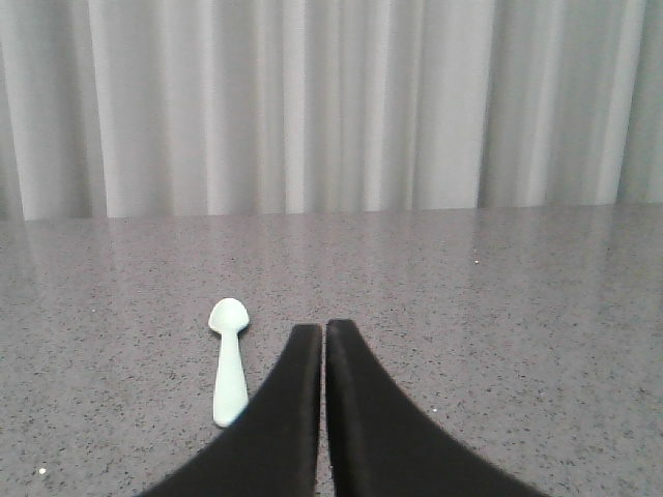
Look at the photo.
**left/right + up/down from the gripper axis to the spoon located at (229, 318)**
6.9cm left and 15.1cm down.

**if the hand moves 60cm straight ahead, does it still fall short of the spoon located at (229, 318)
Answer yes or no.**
No.

